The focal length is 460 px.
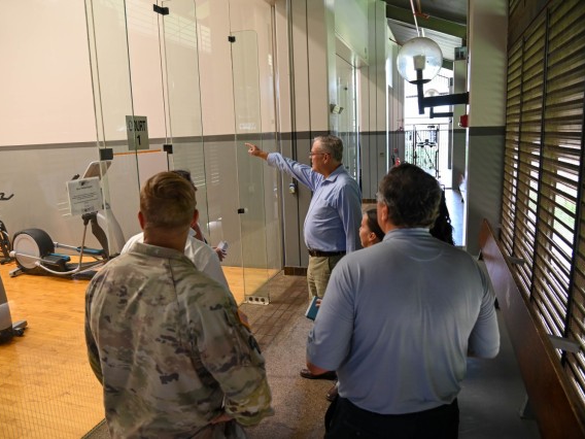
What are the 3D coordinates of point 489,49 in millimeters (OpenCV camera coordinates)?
(1691, -1453, 3965)

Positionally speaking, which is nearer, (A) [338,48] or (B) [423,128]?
(A) [338,48]

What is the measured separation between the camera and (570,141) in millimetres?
1908

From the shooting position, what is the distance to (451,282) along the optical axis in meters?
1.37

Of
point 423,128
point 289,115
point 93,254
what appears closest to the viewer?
point 289,115

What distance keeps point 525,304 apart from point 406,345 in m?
1.01

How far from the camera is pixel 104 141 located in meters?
2.44

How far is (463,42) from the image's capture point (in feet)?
28.1

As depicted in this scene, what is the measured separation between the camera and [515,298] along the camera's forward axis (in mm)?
2330

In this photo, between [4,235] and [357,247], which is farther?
[4,235]

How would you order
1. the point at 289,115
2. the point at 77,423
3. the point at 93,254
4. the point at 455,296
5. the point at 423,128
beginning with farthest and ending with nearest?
the point at 423,128
the point at 93,254
the point at 289,115
the point at 77,423
the point at 455,296

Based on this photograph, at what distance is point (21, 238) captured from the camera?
581 cm

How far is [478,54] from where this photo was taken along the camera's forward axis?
4.01 meters

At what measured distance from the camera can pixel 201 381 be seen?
4.17 ft

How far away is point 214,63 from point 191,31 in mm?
641

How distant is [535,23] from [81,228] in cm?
563

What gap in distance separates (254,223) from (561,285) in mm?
3052

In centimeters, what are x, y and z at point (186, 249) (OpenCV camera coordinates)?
(-47, 14, 207)

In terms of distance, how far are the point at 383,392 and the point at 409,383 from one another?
84 millimetres

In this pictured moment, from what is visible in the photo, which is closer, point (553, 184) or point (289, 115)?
point (553, 184)

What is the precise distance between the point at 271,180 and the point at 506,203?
2319mm

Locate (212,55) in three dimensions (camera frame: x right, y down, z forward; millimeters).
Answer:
(-697, -1434, 4019)

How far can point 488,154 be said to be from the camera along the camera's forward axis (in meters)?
4.08
